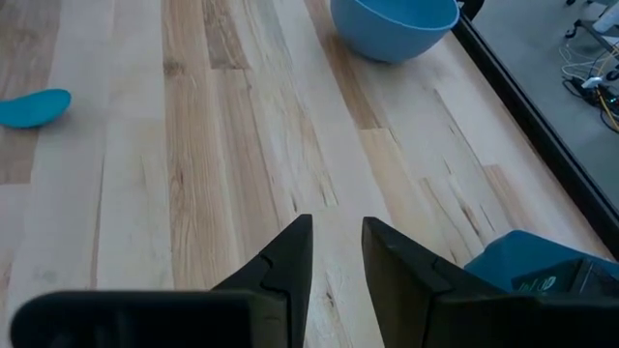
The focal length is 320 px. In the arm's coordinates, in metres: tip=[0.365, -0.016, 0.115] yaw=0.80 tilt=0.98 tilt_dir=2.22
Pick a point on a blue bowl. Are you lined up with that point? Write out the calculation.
Blue bowl: at (390, 29)
Going straight down, the gripper lands at: (281, 308)
Gap right in the picture ≈ 0.084 m
Gap up in the picture ≈ 0.255 m
Picture right, in the arm's axes = (cos(yaw), sin(yaw)) = (cos(0.80), sin(0.80)) = (0.697, 0.717)
Picture up, in the arm's axes = (-sin(yaw), cos(yaw)) = (-0.717, 0.697)
Move = gap right × picture right + gap up × picture up = 0.084 × (0.697, 0.717) + 0.255 × (-0.717, 0.697) = (-0.124, 0.238) m
Target = tip + move = (0.365, -0.016) + (-0.124, 0.238) = (0.241, 0.222) m
Distance to move = √((-0.124)² + 0.238²) = 0.268 m
Lined up (within 0.02 m)? 0.268 ≥ 0.02, so no
